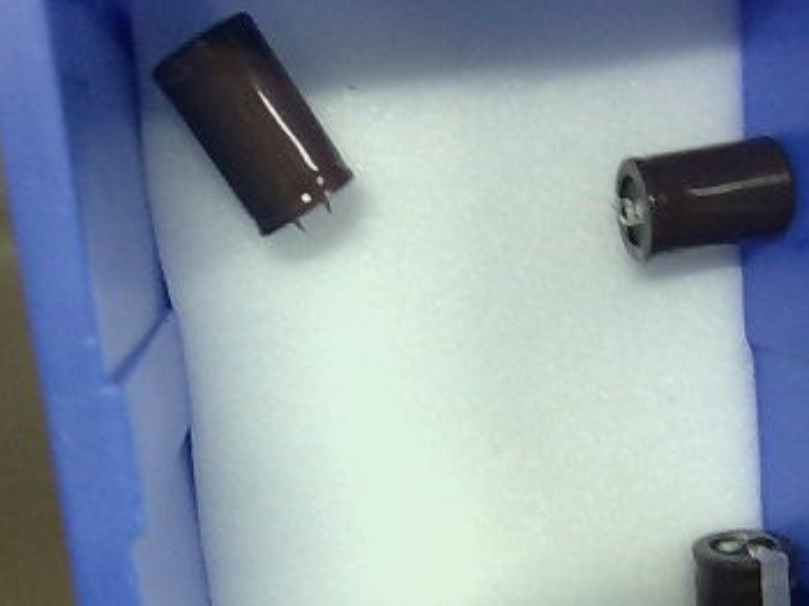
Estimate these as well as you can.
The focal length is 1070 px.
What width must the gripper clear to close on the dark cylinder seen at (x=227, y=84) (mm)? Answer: 29
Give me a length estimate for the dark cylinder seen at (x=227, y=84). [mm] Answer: 53
